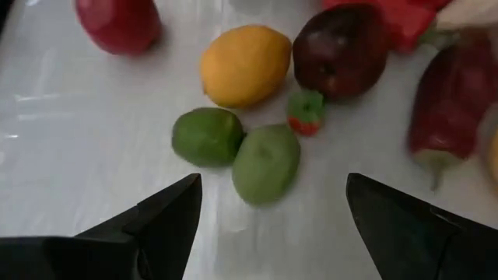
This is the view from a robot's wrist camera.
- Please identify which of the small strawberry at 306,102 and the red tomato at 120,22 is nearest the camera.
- That's the small strawberry.
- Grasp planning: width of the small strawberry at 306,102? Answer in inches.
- Roughly 1.0 inches.
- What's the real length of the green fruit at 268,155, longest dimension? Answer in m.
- I make the green fruit at 268,155 about 0.058 metres.
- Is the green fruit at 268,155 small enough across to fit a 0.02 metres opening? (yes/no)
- No.
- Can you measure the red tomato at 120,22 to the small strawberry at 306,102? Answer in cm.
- 17.0 centimetres
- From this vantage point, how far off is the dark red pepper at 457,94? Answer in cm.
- Somewhere near 16.8 centimetres.
